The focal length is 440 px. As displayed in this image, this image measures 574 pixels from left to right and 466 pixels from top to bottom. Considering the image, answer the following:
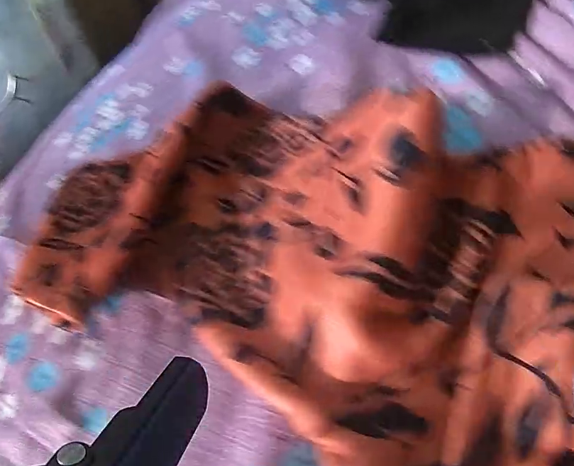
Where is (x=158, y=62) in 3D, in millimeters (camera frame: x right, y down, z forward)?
(-155, -191, 459)

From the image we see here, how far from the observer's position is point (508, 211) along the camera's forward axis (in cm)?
20.4

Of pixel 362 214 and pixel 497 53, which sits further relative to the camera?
pixel 497 53

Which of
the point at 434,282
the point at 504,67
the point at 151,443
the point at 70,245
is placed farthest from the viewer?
the point at 504,67

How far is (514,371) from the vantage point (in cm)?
14.4

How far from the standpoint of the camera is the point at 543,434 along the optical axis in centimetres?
12.5

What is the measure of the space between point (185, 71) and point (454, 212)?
0.327 metres

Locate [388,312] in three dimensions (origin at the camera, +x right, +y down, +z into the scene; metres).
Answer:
(0.041, 0.033, 0.172)

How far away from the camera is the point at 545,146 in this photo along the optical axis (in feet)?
0.725

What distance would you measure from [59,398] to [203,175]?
0.562 feet

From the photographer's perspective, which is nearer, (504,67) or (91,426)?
(91,426)

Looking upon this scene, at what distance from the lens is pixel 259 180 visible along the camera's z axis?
277 millimetres

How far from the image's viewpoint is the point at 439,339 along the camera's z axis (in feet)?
0.551

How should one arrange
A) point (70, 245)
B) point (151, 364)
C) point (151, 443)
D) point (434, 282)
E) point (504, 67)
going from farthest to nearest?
point (504, 67) → point (70, 245) → point (151, 364) → point (434, 282) → point (151, 443)

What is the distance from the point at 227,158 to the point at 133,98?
19.2 cm

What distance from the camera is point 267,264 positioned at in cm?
22.3

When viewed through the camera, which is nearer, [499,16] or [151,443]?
[151,443]

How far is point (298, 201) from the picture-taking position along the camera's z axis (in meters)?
0.245

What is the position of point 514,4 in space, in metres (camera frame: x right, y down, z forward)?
(0.195, -0.213, 0.318)

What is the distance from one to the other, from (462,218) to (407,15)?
229 millimetres

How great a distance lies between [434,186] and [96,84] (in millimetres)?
464

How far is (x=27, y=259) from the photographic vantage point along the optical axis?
24.4 centimetres

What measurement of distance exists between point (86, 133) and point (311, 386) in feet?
1.210
